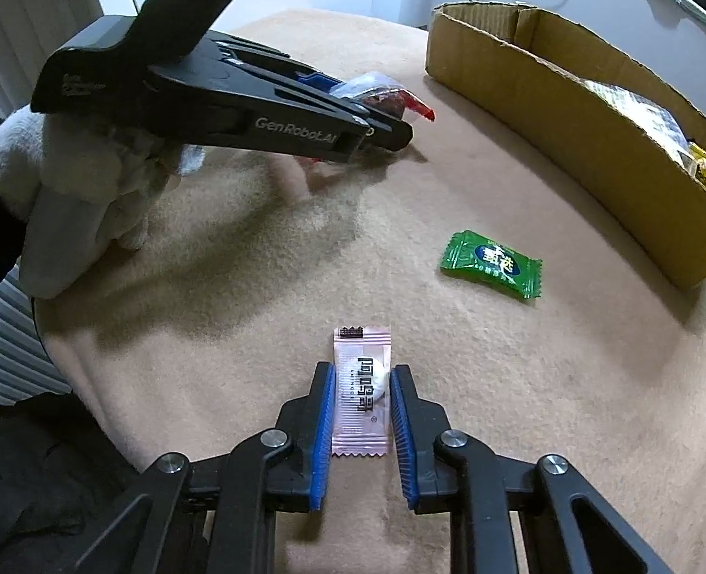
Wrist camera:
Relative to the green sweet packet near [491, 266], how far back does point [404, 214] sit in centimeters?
~2.4 cm
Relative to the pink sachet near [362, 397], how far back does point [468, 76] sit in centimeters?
~7.8 cm
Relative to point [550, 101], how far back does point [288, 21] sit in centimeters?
~18.4 cm
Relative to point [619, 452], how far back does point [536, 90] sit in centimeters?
~5.3 cm
